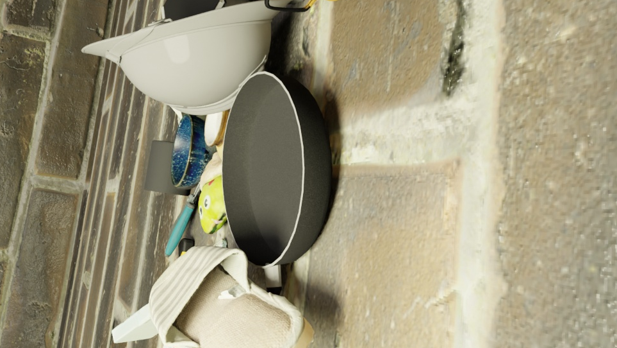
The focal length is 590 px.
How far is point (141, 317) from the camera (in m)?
0.793
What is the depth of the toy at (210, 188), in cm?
83.0
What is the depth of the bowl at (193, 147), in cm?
91.7
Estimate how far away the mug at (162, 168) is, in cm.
102.1
